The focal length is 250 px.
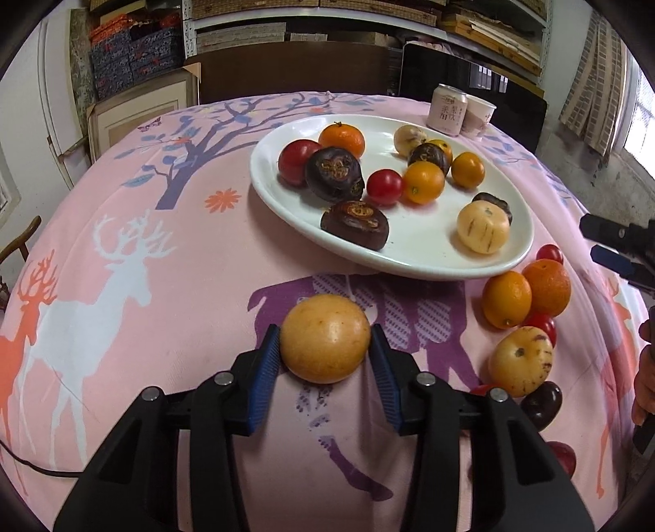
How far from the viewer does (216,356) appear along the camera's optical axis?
0.120m

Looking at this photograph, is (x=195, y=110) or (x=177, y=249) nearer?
(x=177, y=249)

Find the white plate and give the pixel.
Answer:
(414, 262)

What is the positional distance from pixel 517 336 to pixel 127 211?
0.328m

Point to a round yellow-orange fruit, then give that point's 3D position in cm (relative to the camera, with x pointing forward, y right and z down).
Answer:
(326, 338), at (10.2, 0.1, 2.8)

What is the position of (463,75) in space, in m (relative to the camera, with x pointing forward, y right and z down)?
(1.664, 1.410, -1.966)

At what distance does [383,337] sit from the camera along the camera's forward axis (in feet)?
0.352

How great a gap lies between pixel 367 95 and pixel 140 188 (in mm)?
492

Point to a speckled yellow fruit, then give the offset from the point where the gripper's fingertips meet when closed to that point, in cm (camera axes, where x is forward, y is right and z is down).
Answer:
(520, 362), offset (-3.7, 10.1, 1.3)

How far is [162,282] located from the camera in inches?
5.75

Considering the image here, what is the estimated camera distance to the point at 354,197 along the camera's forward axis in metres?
0.178

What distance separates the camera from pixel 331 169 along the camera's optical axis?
16.5 cm

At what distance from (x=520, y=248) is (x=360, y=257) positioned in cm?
12.4

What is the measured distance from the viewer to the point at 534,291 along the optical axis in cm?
12.3

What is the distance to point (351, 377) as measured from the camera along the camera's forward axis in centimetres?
11.9

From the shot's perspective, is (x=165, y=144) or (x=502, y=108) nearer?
(x=165, y=144)

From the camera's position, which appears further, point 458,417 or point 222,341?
point 222,341

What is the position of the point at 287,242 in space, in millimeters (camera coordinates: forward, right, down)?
(174, -25, -19)

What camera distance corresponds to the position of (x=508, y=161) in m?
0.322

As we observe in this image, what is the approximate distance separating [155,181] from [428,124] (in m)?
0.446
